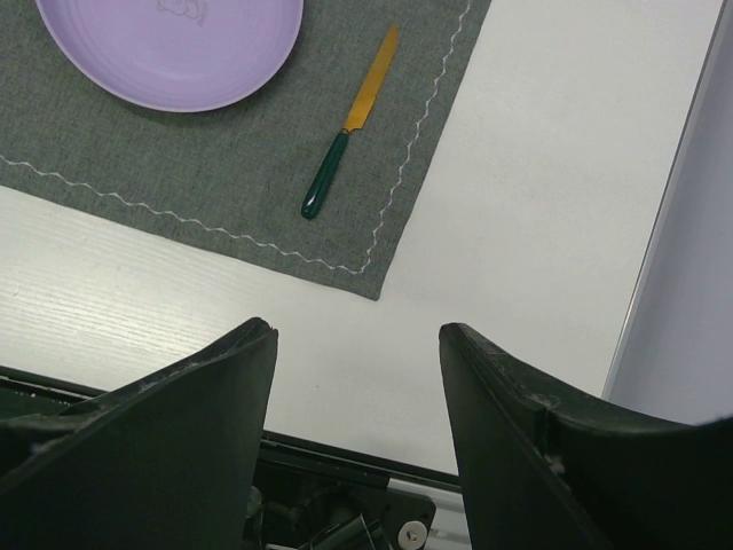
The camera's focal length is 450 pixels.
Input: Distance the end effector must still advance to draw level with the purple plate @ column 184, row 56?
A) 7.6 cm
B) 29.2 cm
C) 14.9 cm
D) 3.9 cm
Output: B)
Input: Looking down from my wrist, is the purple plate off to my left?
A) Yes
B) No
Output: A)
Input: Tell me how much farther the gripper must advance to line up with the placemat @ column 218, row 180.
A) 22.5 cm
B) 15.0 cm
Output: A)
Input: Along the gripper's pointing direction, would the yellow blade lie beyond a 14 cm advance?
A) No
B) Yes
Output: B)
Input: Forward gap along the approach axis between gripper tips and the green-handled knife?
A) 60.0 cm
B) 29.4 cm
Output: B)
